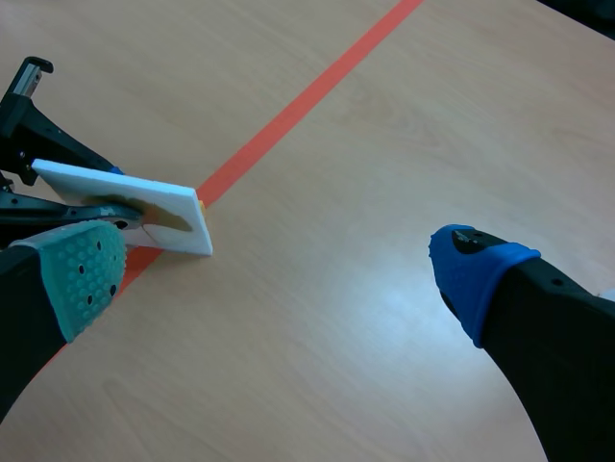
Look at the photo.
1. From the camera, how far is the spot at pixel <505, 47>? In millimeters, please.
434 mm
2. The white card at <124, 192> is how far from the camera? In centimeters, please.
21.7 cm
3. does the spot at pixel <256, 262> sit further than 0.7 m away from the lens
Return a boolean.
False
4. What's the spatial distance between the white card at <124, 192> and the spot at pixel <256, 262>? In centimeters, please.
11.8 cm
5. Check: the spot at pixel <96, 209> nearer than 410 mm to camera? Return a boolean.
True
